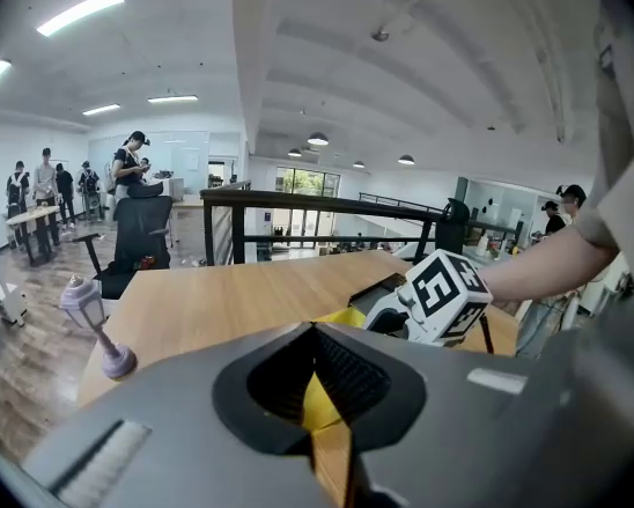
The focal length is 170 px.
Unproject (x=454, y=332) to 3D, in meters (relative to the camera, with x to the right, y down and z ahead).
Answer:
(0.151, 0.090, 0.158)

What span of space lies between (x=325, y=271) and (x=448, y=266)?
570 mm

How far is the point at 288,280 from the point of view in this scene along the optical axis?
60.9cm

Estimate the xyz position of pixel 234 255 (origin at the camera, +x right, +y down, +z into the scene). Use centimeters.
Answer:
(-44.3, 1.0, 88.3)

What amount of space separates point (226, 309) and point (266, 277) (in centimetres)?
20.7

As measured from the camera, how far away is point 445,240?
1117mm

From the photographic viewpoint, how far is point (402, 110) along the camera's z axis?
145.75 inches

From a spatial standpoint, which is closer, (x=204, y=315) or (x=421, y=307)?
(x=421, y=307)

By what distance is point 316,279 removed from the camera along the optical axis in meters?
0.646

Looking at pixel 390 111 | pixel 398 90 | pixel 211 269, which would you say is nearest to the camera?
pixel 211 269

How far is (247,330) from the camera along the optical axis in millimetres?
371

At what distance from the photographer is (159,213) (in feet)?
3.785

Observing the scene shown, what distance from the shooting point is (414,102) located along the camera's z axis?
10.473 feet

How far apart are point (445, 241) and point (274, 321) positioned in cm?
129.4

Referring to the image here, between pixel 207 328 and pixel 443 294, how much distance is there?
443mm

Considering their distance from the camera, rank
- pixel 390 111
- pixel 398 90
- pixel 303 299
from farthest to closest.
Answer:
1. pixel 390 111
2. pixel 398 90
3. pixel 303 299

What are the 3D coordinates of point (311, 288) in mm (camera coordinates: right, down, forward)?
(-18, 117, 583)

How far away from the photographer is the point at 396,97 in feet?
10.509

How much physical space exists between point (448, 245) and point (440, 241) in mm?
96

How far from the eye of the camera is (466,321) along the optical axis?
152mm

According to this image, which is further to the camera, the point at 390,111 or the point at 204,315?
the point at 390,111

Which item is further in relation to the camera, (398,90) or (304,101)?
(304,101)

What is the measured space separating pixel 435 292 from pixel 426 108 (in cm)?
572.6
